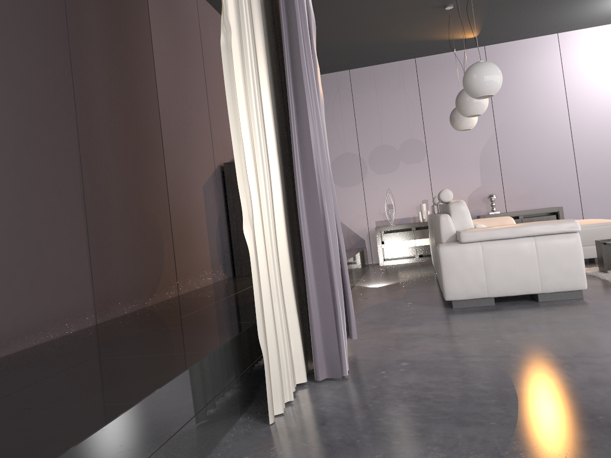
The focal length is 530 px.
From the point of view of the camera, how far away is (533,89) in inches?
298

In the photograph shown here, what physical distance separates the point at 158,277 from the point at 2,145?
1.49 m

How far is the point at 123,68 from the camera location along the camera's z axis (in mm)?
3463

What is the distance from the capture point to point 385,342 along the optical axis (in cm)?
296

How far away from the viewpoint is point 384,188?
26.2 ft

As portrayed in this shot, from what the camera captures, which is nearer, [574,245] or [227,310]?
[227,310]

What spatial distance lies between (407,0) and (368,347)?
420 centimetres

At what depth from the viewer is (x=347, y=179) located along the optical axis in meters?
8.10

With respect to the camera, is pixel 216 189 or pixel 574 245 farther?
pixel 216 189

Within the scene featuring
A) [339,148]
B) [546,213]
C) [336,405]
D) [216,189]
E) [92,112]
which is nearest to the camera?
[336,405]

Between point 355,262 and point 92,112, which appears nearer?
point 92,112

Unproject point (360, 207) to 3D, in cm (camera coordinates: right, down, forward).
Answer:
(83, 8, 806)

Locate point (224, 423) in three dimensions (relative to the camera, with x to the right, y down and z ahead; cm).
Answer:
(-29, 78, 186)

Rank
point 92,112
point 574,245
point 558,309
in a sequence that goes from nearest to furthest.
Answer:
point 92,112
point 558,309
point 574,245

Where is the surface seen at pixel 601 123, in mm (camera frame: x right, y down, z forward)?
(4136, -1106, 7379)

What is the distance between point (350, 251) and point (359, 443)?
200 inches

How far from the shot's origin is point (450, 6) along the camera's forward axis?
5.99 m

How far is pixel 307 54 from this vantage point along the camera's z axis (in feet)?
8.36

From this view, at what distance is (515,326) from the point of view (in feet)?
9.75

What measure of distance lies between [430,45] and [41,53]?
5794 millimetres

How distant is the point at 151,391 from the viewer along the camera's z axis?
4.72ft

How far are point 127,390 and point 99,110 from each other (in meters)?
2.10

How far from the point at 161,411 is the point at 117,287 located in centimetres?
178
